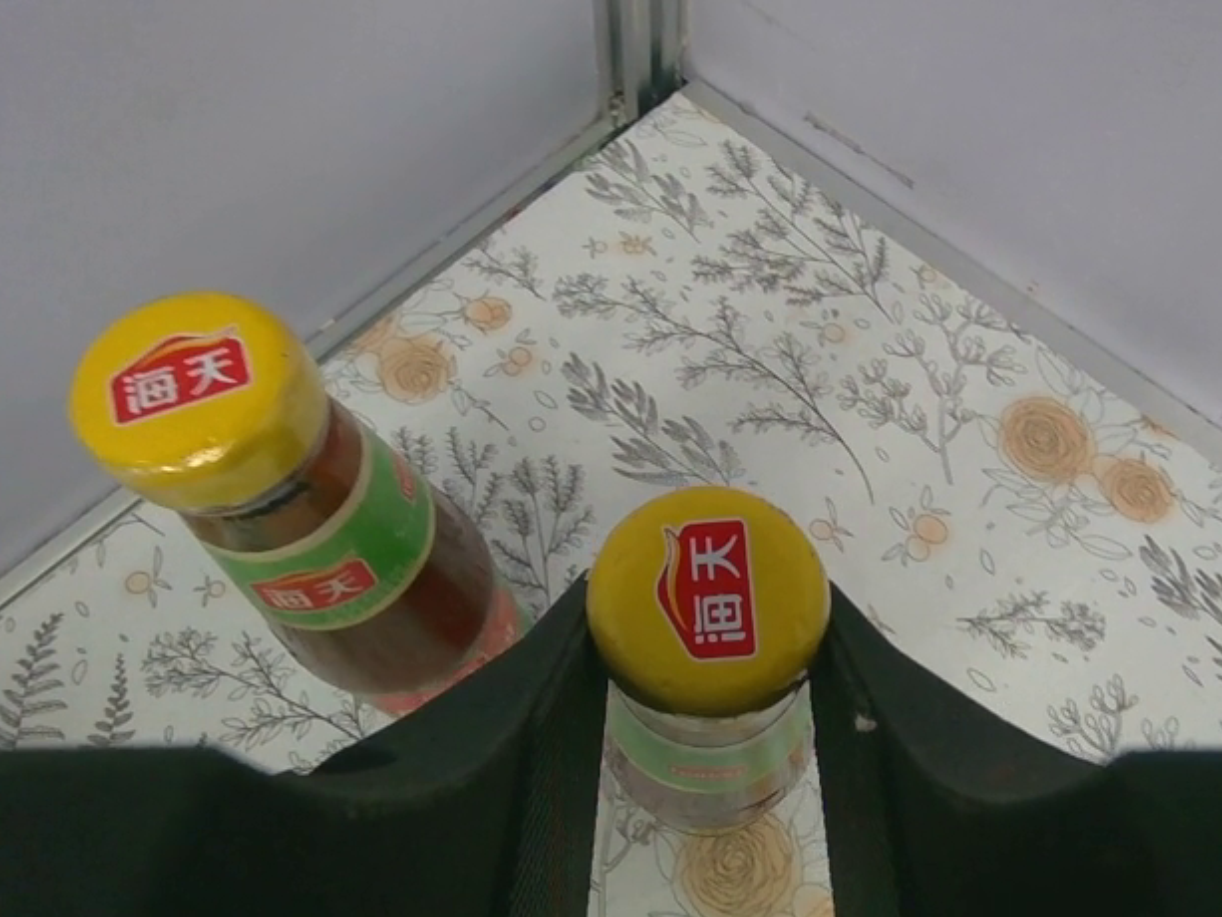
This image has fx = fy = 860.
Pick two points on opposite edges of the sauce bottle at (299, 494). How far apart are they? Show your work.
Actual span ≈ 3.5 cm
Edges: (223, 571), (366, 429)
Apparent span = √((366 − 223)² + (571 − 429)²) = 202 px
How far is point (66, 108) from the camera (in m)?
0.249
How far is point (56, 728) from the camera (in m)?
0.279
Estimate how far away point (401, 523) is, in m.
0.169
